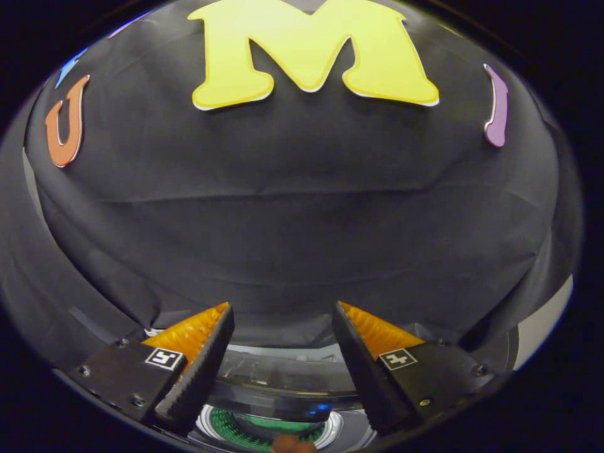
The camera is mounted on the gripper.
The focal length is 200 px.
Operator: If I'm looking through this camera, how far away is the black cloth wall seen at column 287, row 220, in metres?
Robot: around 0.321 m
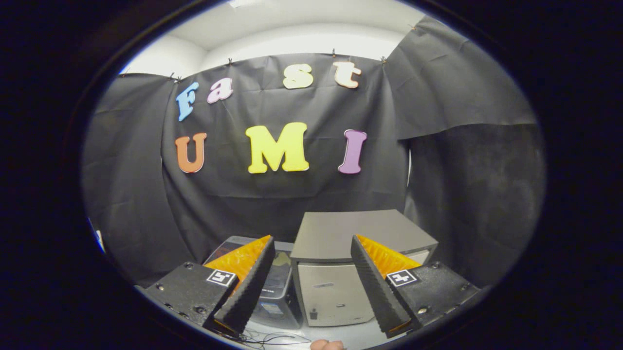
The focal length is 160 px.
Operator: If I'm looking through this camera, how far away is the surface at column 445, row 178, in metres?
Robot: around 0.383 m
